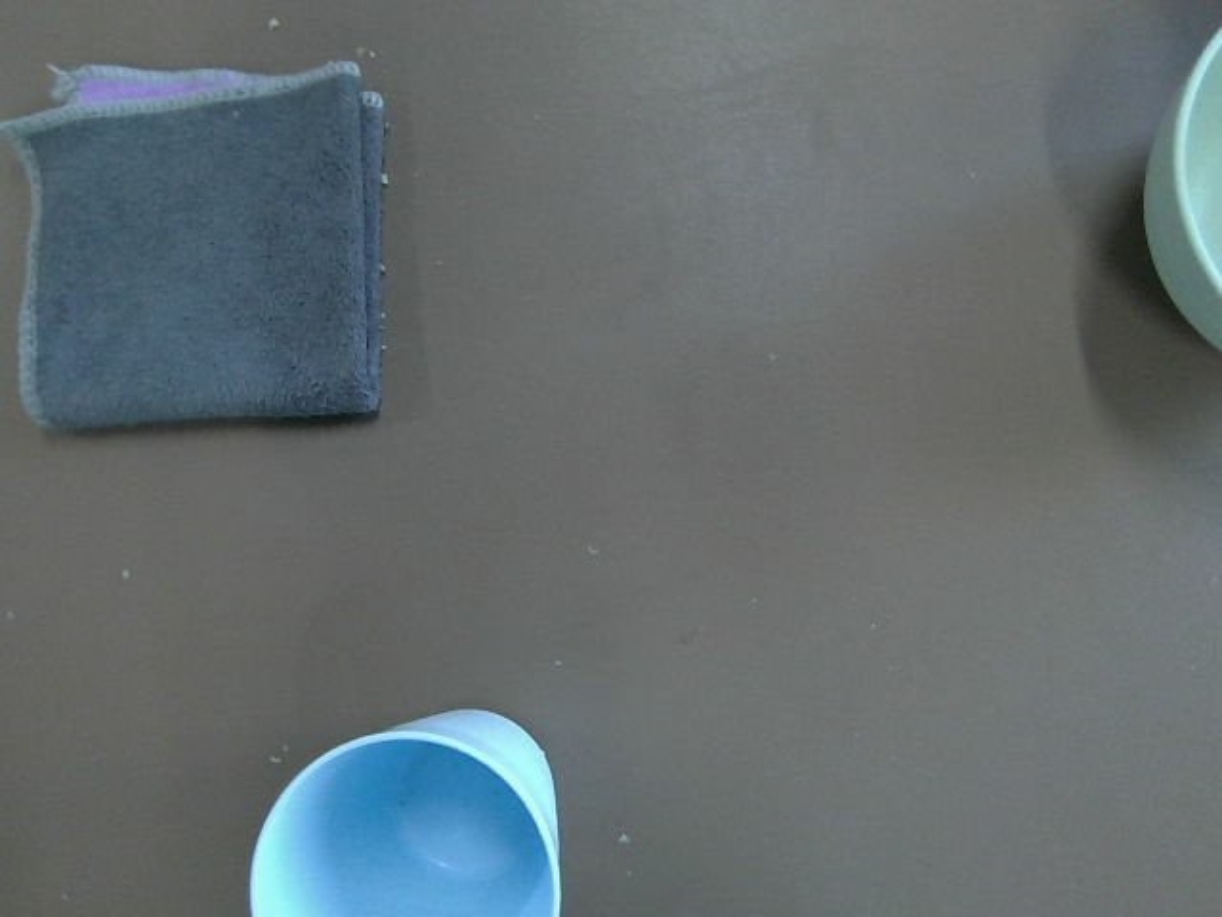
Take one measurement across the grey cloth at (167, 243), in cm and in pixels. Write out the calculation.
Physical size ≈ 12.6 cm
Opposite edges: (30, 251), (379, 231)
Size in the image = sqrt((379 - 30)^2 + (251 - 231)^2) = 350 px
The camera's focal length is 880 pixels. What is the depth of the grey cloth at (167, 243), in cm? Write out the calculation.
Distance from the camera = focal length * physical size / size in the image = 880 * 12.6 / 350 = 31.7 cm
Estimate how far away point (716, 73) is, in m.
0.319
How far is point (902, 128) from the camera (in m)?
0.314
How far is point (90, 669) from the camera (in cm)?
31.0
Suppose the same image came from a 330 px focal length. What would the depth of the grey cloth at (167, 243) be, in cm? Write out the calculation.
Distance from the camera = focal length * physical size / size in the image = 330 * 12.6 / 350 = 11.9 cm
